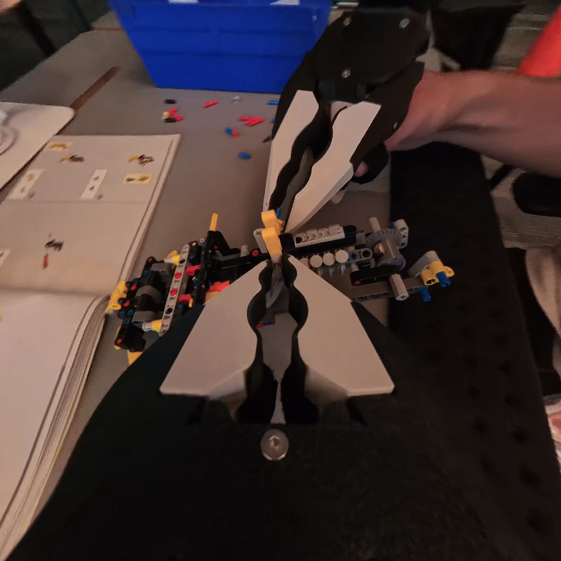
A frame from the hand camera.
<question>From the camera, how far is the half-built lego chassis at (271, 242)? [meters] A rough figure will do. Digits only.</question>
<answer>0.14</answer>
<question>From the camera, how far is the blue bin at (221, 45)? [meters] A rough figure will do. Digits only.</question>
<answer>0.34</answer>
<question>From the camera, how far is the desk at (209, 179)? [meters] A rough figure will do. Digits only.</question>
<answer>0.30</answer>
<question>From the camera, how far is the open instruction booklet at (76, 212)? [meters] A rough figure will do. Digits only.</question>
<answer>0.28</answer>
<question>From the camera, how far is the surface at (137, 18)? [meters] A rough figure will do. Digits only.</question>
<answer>0.33</answer>
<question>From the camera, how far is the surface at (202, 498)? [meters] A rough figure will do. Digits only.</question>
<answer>0.04</answer>
